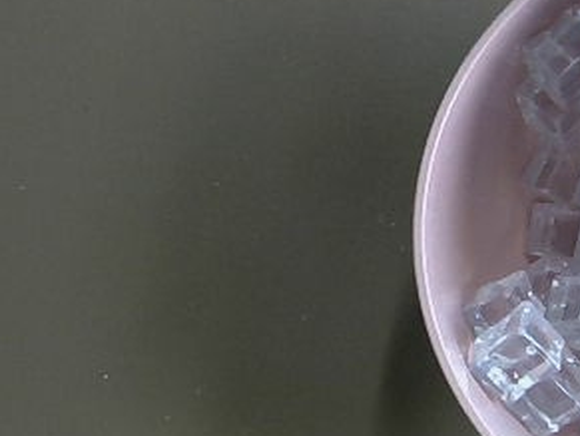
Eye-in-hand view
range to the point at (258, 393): 37.9 centimetres
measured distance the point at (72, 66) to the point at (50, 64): 1.0 centimetres
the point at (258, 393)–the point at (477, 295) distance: 10.9 centimetres
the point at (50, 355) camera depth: 39.6 centimetres
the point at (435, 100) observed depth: 37.9 centimetres
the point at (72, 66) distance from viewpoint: 40.7 centimetres
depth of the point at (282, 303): 38.1 centimetres
